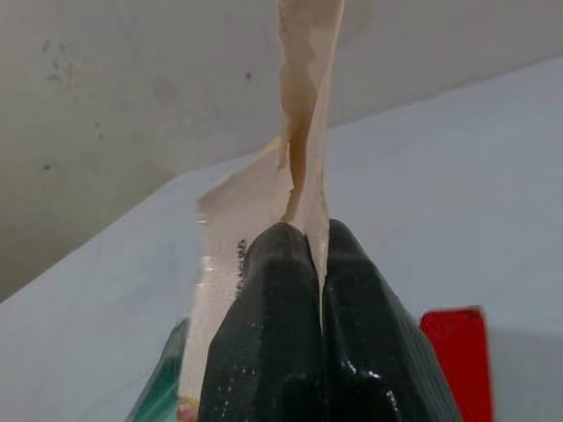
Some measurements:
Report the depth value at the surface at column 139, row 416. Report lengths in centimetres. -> 23.0 cm.
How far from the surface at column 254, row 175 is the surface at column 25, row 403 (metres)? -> 0.256 m.
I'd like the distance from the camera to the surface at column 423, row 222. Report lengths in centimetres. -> 30.9 cm.
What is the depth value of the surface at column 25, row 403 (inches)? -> 11.4 in.
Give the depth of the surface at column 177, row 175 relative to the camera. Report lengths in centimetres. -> 89.4 cm.
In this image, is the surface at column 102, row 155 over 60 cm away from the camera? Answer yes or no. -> Yes.
